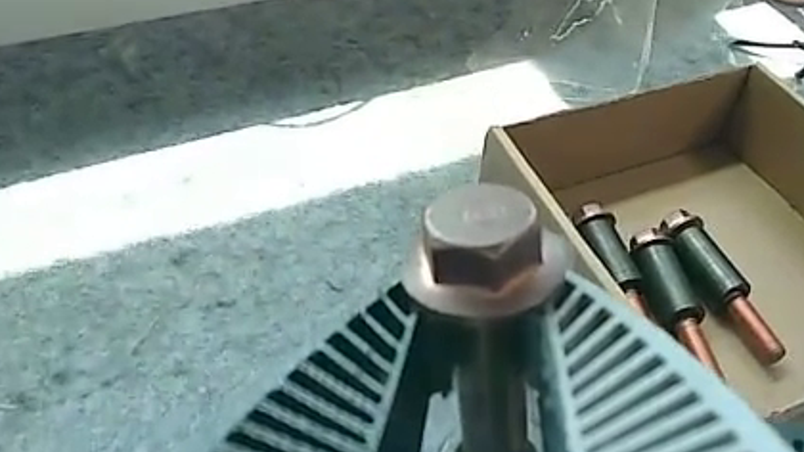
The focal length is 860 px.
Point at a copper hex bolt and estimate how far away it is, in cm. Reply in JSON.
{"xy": [722, 286], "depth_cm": 35.5}
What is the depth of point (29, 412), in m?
0.294
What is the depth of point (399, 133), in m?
0.430
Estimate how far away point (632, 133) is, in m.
0.410
